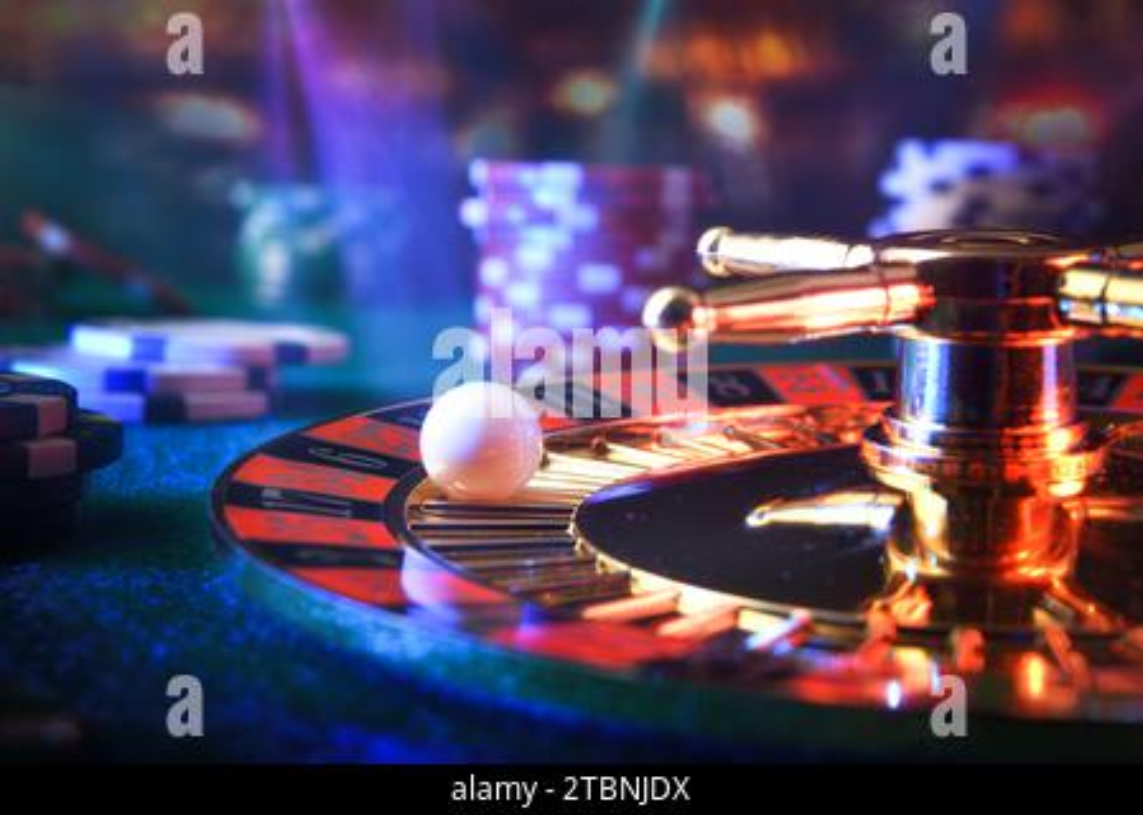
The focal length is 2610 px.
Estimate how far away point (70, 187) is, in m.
0.50
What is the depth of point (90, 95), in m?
0.50
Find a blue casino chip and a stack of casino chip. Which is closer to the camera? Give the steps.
Blue casino chip: pixel (210, 342), depth ≈ 37.4 cm
Stack of casino chip: pixel (579, 240), depth ≈ 43.7 cm
Depths: 37.4 < 43.7
Closer: blue casino chip
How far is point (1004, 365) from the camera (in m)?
0.26
